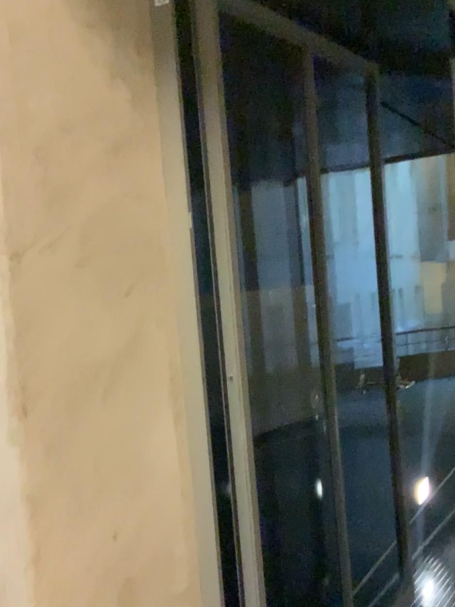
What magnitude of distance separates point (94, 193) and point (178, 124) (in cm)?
39

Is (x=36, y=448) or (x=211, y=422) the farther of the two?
(x=211, y=422)

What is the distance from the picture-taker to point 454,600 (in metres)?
3.43

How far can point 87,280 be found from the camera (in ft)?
7.07

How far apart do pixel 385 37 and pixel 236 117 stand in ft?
4.23

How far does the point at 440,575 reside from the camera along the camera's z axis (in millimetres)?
3596

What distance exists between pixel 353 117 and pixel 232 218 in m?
1.28

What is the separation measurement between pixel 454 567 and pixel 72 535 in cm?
229

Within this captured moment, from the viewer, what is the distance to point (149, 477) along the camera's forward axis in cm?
229

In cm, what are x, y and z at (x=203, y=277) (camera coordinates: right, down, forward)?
(-7, -8, 242)

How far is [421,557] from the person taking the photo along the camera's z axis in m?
3.66

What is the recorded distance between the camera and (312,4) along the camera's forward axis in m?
3.10

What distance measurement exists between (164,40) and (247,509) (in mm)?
1492

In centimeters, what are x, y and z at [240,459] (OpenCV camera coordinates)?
(4, 50, 245)

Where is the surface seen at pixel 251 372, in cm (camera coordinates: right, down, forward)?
(8, 22, 252)

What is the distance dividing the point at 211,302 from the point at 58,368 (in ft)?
1.85

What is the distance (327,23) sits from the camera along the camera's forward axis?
3.25 metres

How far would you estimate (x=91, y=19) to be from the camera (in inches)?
86.8

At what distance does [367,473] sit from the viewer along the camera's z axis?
3.43m
